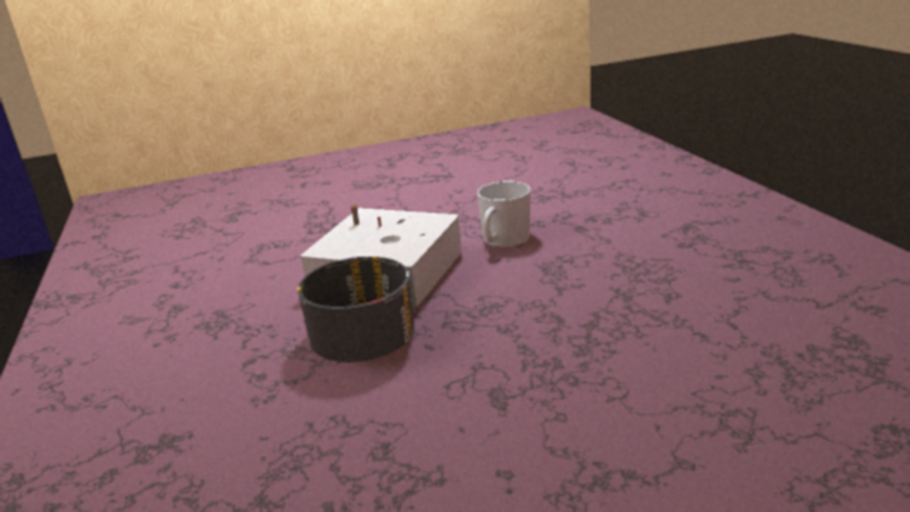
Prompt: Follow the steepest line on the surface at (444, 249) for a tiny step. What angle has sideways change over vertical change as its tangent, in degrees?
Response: approximately 0 deg

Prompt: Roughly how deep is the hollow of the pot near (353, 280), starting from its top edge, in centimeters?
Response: approximately 7.3 centimeters

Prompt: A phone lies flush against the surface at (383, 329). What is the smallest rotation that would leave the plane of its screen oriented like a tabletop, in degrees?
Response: approximately 89 deg

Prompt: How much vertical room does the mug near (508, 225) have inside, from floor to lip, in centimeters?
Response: approximately 7.4 centimeters

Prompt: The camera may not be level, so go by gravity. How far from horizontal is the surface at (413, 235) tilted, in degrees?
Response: approximately 0 deg

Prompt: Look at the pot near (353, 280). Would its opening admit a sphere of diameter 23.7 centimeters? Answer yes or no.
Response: no

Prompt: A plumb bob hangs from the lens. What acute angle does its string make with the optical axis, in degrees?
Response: approximately 64 deg

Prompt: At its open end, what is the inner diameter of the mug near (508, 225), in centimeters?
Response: approximately 7.8 centimeters

